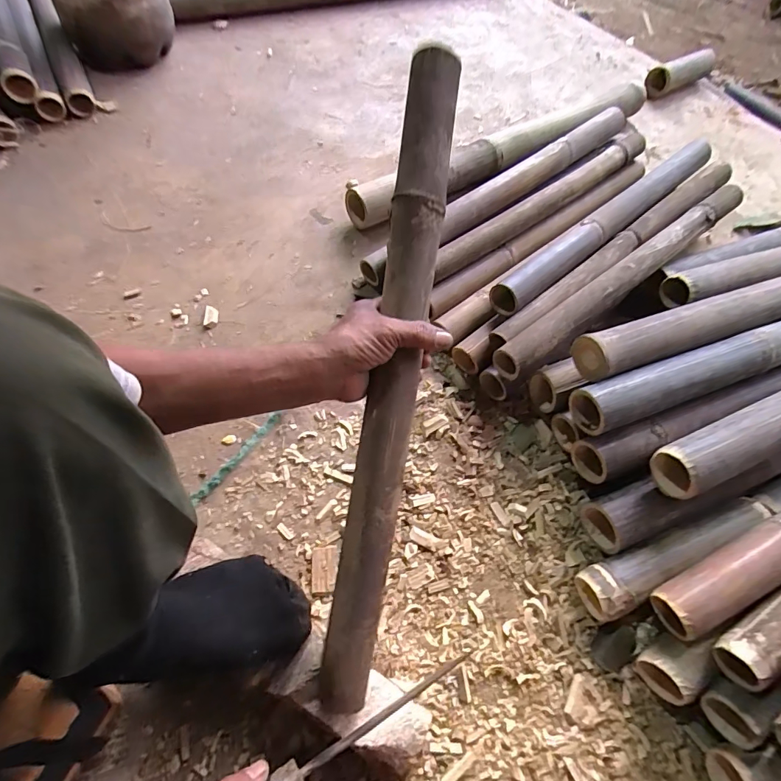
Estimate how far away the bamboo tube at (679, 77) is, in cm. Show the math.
Opposite edges: (644, 87), (715, 56)
True size ≈ 21.9 cm
Apparent size = √((715 − 644)² + (87 − 56)²) = 77 px
Focal length ≈ 440 px
Distance = focal length × true size ÷ apparent size = 440 × 21.9 ÷ 77 = 125.1 cm
